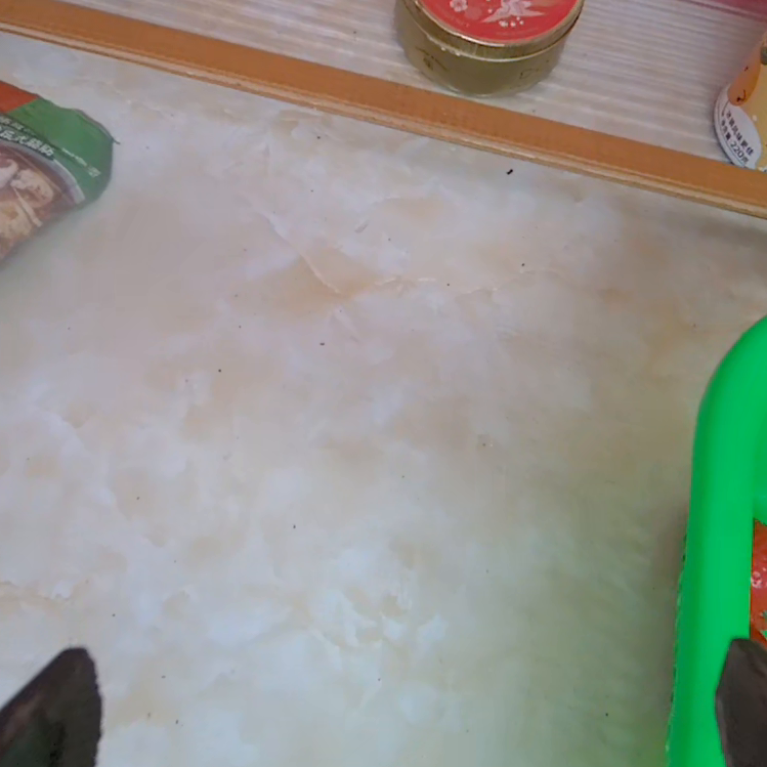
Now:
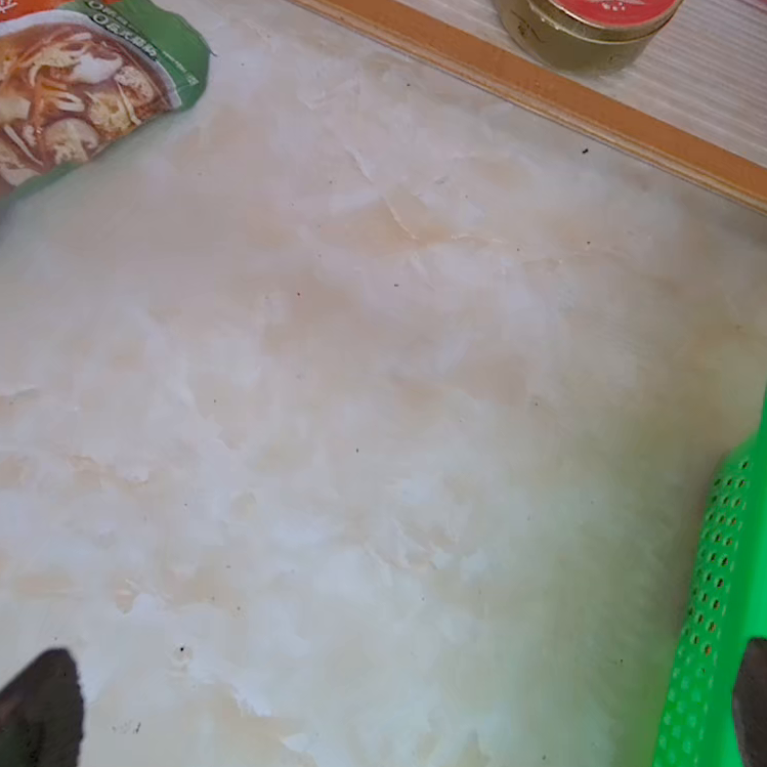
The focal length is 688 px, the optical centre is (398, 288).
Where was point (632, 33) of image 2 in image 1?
[535, 45]
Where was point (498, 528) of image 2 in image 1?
[455, 587]
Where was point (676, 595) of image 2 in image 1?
[661, 630]
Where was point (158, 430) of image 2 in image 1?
[79, 540]
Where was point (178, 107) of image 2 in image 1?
[81, 201]
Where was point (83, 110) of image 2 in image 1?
out of view
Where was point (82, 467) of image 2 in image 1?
[1, 592]
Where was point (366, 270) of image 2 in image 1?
[289, 334]
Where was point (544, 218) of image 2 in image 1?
[473, 248]
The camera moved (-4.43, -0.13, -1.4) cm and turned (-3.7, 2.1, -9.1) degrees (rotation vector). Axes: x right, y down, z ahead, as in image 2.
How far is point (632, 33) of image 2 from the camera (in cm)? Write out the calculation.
Match in image 1: (535, 45)
Lens distortion: small, but non-square pixels can throw off triangulation
Depth ≈ 34.7 cm
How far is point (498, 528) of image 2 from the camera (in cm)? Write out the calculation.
Match in image 1: (455, 587)
Lens distortion: small, but non-square pixels can throw off triangulation
Depth ≈ 27.9 cm
